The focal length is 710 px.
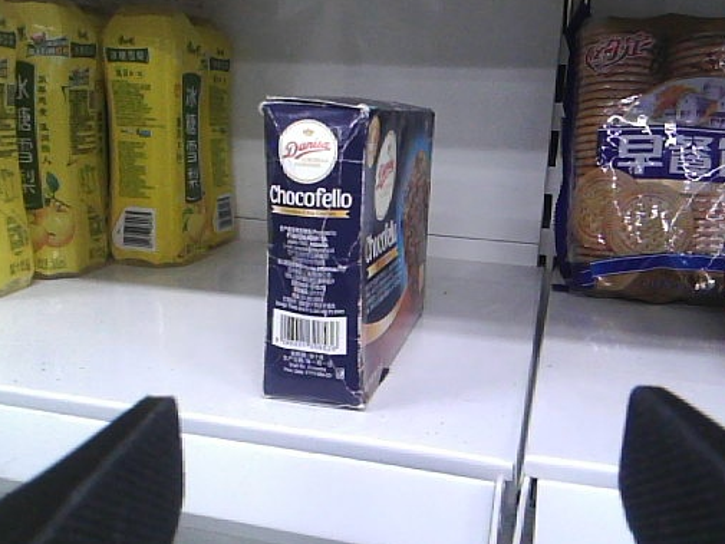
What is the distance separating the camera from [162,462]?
0.363ft

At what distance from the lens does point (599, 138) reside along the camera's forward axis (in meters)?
0.456

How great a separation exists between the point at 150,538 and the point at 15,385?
0.228m

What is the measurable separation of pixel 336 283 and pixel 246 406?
0.063 metres

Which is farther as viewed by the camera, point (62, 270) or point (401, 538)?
point (62, 270)

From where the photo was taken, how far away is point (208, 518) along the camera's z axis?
276 millimetres

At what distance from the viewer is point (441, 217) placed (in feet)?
1.906

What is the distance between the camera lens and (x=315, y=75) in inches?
23.13

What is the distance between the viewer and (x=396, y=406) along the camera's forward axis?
0.291 metres

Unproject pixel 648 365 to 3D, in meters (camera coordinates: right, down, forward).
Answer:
(0.137, 0.045, 0.336)

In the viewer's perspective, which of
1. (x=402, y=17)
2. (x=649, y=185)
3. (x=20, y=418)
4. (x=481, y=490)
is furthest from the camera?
(x=402, y=17)

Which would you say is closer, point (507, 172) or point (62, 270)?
point (62, 270)

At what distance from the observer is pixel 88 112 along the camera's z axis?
0.480 meters

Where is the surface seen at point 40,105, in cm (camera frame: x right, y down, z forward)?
(-19.8, -10.3, 45.2)

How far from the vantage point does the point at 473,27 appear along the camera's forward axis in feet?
1.784

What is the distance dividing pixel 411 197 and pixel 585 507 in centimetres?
17.5

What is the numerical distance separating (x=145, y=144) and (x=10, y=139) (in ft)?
0.295

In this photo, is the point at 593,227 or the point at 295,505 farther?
the point at 593,227

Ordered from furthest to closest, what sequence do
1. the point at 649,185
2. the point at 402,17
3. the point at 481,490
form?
the point at 402,17 > the point at 649,185 > the point at 481,490

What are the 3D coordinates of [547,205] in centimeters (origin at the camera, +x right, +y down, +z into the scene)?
(14.7, -5.2, 55.7)

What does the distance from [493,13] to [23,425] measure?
0.425m

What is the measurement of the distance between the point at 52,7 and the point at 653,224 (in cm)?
39.4

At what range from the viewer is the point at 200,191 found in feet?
1.772
